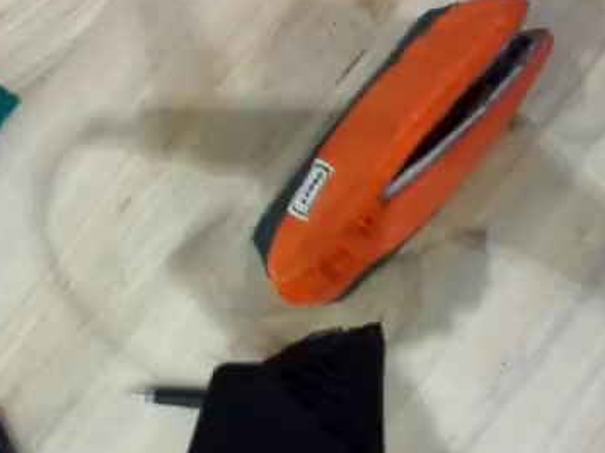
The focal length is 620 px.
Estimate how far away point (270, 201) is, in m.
0.420
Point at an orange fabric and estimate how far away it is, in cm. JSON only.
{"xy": [328, 246], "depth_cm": 34.4}
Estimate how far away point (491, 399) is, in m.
0.475
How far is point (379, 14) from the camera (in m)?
0.421
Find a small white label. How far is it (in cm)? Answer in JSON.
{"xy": [319, 171], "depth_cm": 37.9}
